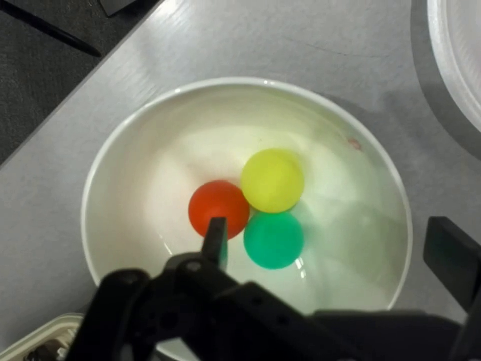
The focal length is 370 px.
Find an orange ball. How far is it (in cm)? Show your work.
Location: (217, 201)
Edge pixels: (189, 206), (249, 212)
Size in the image = √((249 - 189)² + (212 - 206)²) = 60 px
Real size ≈ 3.9 cm
Depth = focal length × real size / size in the image = 370 × 3.9 / 60 = 24.1 cm
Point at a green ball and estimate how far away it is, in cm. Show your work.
Location: (273, 234)
Edge pixels: (243, 240), (303, 240)
Size in the image = 303 - 243 = 60 px
Real size ≈ 3.9 cm
Depth = focal length × real size / size in the image = 370 × 3.9 / 60 = 24.1 cm
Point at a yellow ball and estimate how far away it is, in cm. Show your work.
Location: (273, 173)
Edge pixels: (240, 181), (303, 181)
Size in the image = 303 - 240 = 63 px
Real size ≈ 3.9 cm
Depth = focal length × real size / size in the image = 370 × 3.9 / 63 = 22.9 cm
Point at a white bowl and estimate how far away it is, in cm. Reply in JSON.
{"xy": [184, 144], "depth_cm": 23.6}
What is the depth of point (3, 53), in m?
1.075
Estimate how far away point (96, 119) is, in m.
0.260
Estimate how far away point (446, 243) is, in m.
0.142
